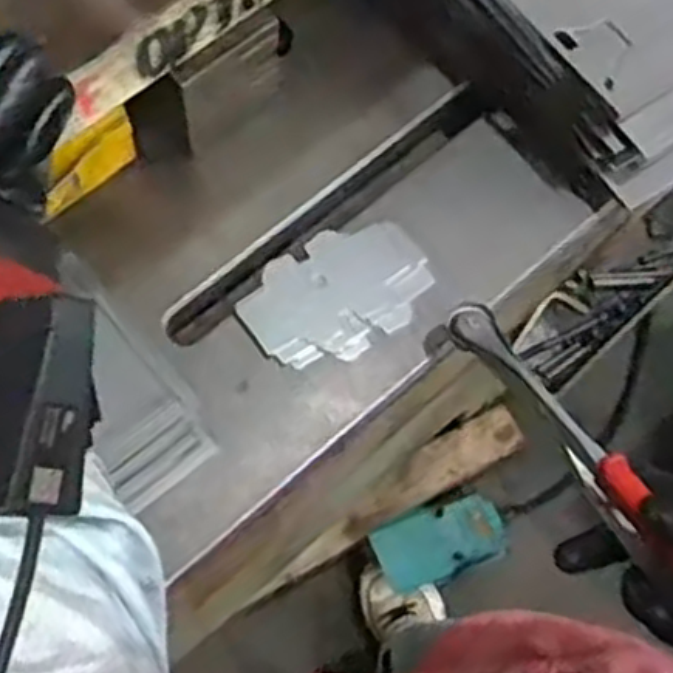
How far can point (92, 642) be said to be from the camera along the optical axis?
1.071ft

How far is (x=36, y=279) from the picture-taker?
1.176 ft

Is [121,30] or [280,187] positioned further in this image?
[280,187]

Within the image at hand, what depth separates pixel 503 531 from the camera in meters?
1.388

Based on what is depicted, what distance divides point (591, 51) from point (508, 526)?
36.54 inches

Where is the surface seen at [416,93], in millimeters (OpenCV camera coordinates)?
(55, -165, 658)

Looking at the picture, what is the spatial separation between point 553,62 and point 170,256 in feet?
0.881

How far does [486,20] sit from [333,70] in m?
0.115

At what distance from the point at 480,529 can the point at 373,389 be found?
2.752 feet

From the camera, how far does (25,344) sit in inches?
11.93

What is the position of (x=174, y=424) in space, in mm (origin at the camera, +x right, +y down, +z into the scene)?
(-92, 50, 546)

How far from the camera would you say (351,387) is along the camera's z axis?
587 millimetres

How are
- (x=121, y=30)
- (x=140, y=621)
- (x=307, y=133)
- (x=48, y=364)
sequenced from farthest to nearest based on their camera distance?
(x=307, y=133), (x=121, y=30), (x=140, y=621), (x=48, y=364)

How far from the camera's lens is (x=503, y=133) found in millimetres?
655

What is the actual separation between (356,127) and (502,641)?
15.46 inches

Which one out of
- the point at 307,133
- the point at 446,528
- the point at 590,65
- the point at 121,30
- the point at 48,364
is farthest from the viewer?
the point at 446,528

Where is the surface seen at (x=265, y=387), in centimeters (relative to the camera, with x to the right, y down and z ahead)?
(-4.3, 3.1, 58.4)

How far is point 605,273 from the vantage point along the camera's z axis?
0.925m

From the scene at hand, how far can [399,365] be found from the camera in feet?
1.935

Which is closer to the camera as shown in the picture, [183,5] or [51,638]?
[51,638]

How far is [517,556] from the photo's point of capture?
1.370m

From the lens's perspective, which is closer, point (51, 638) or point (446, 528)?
point (51, 638)

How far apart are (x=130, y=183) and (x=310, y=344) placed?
164mm
